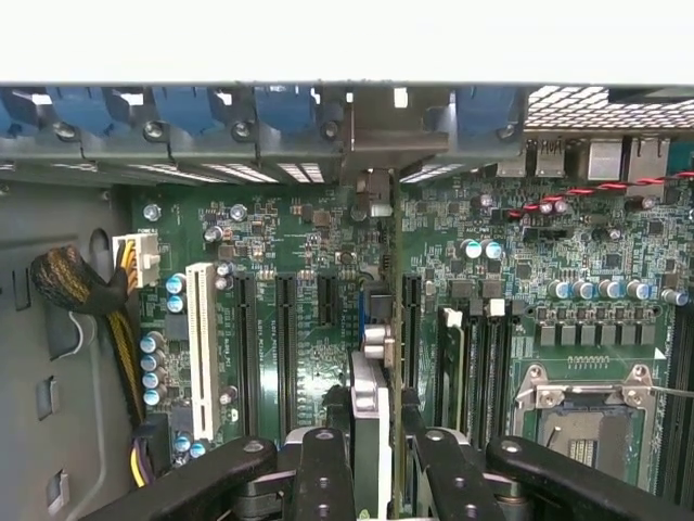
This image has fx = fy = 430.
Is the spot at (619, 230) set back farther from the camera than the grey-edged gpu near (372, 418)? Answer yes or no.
Yes
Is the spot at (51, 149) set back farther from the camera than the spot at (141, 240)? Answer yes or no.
No
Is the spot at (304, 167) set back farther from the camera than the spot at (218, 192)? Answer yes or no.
No
